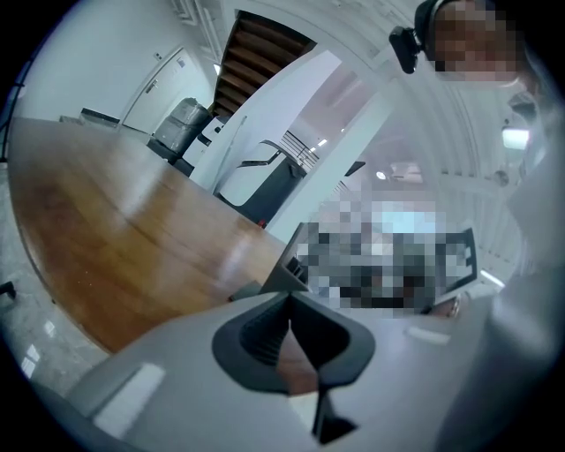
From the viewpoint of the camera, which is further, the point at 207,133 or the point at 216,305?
the point at 207,133

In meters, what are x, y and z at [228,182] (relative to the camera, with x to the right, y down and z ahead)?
(-0.591, -0.467, 1.317)

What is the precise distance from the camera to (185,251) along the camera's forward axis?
0.668 ft

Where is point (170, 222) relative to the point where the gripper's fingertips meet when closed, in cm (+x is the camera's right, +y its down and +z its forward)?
(-24.2, -6.0, 11.8)

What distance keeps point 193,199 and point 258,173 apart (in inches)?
39.57

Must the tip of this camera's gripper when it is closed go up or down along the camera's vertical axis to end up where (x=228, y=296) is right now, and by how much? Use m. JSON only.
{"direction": "down", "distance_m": 0.059}

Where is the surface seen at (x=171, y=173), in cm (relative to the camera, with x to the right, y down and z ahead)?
(-43.9, -20.7, 41.0)

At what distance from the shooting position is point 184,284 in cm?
15.2

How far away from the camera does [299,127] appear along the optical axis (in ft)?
15.45

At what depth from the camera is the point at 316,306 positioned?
3.08 inches

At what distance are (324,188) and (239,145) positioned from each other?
0.96m

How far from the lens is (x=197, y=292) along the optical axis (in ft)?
0.51

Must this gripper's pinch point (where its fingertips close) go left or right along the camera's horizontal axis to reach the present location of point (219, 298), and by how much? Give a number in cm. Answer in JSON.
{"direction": "left", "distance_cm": 10.5}

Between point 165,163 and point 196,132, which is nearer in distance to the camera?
point 165,163

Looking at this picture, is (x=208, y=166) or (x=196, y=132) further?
(x=196, y=132)

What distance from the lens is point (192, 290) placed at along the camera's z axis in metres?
0.15

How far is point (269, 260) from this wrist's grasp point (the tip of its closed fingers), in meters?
0.30

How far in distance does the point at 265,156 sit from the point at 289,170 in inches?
11.39

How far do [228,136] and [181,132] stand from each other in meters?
1.20

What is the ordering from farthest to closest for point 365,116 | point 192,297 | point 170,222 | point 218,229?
point 365,116, point 218,229, point 170,222, point 192,297

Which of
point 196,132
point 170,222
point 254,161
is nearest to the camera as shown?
point 170,222

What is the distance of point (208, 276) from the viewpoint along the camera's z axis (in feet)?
0.65

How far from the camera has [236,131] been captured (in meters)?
0.95

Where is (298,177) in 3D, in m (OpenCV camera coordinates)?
(0.152, -0.493, 1.305)

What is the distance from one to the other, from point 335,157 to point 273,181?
62.9 cm

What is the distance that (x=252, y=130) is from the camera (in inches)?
47.34

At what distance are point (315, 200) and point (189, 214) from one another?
868 mm
